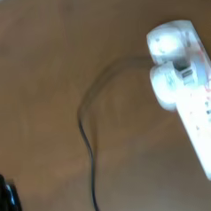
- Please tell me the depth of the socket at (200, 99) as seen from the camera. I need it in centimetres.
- about 35.9 centimetres
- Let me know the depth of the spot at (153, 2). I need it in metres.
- about 0.422 metres
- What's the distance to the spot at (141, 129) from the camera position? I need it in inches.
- about 16.1 inches
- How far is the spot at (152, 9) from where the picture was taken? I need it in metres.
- about 0.422 metres
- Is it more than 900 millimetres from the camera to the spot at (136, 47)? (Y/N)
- N
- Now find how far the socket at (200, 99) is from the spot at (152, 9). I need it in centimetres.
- about 16.0 centimetres
